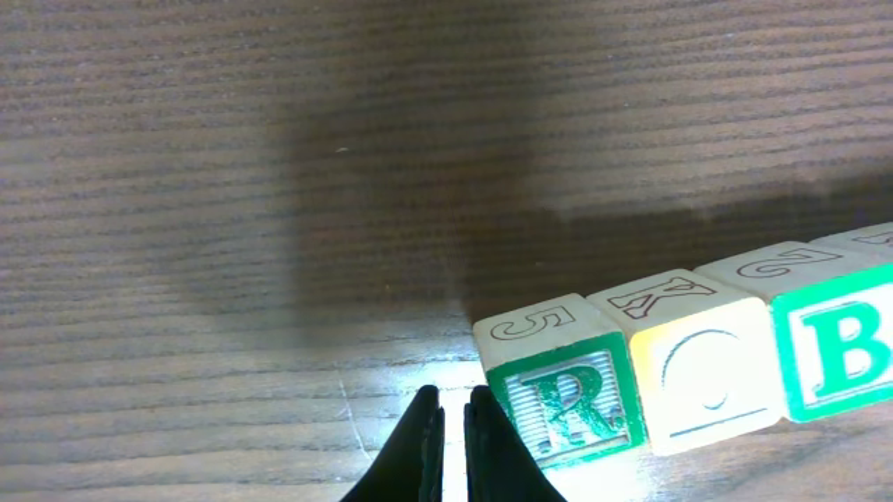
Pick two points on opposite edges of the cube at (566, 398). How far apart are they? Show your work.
Actual span ≈ 3.8 cm
Edges: (539, 303), (585, 461)
Span in the image = √((585 − 539)² + (461 − 303)²) = 165 px
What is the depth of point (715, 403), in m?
0.10
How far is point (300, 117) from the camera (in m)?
0.11
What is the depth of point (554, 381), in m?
0.09
